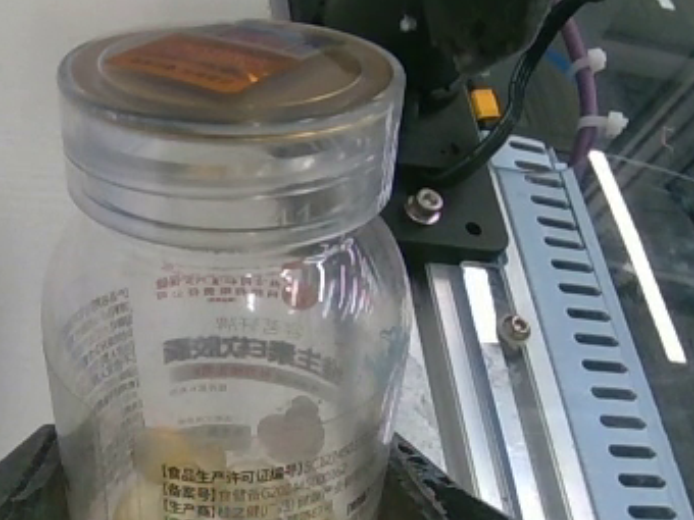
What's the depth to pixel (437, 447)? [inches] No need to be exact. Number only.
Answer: 10
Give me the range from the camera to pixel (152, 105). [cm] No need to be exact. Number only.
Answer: 8
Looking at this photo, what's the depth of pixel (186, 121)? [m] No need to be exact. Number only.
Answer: 0.08
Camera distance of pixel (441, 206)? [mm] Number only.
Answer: 299
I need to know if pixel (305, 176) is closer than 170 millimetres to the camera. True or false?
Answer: true
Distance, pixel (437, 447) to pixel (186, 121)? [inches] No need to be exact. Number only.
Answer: 8
